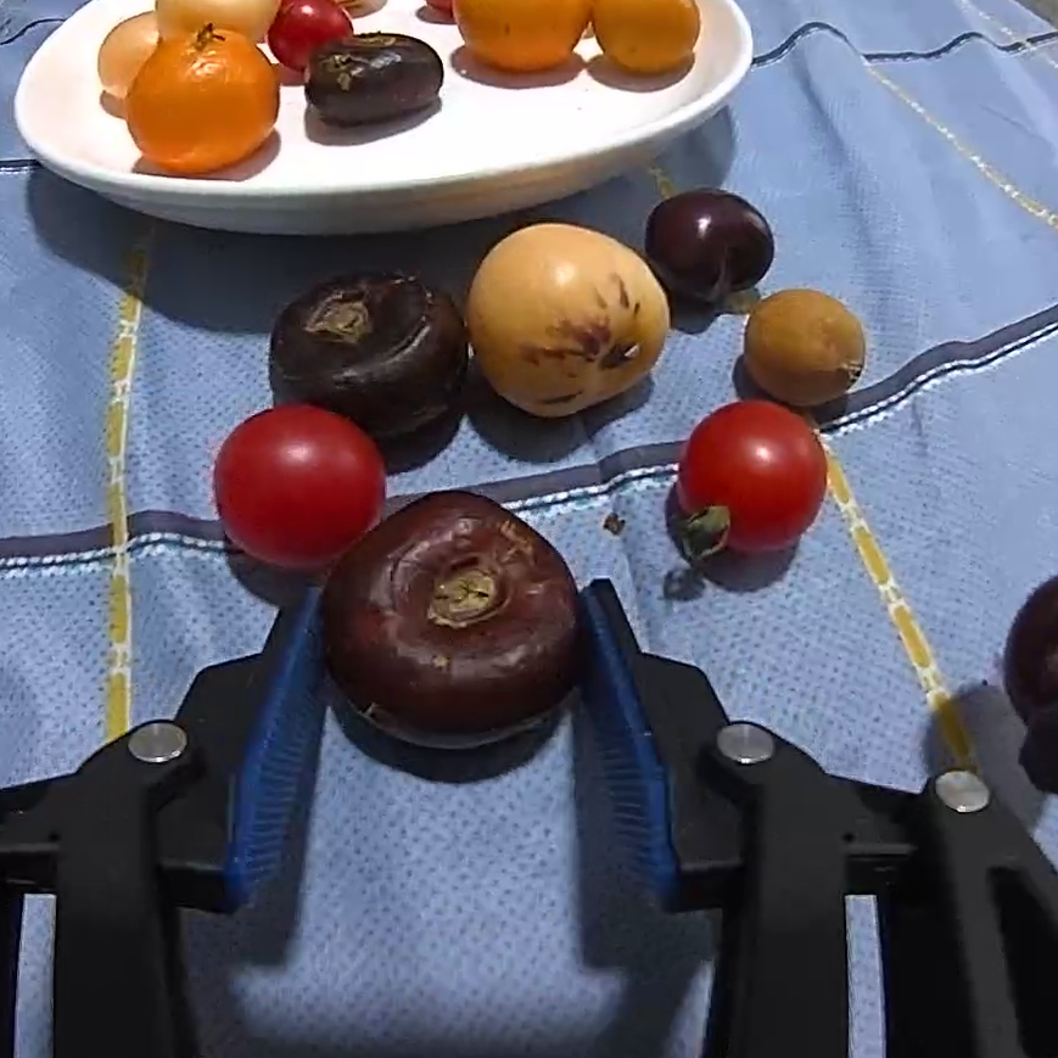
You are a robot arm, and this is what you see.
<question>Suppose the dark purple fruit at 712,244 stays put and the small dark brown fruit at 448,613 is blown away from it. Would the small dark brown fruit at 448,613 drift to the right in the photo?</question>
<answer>no</answer>
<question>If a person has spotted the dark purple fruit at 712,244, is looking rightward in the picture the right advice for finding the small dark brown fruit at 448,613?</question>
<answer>no</answer>
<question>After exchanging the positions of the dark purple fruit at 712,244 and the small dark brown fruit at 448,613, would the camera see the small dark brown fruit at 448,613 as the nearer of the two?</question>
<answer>no</answer>
